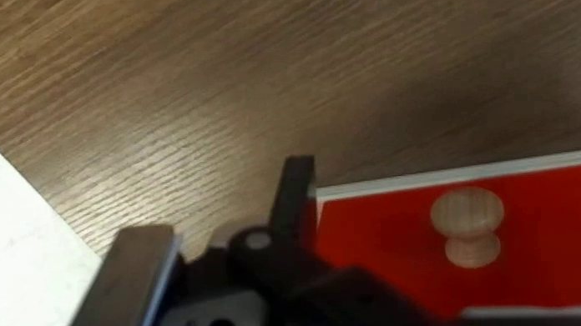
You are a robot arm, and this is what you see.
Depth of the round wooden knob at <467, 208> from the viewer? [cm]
Close to 19.6 cm.

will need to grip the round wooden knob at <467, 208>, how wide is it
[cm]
Around 2.0 cm across.

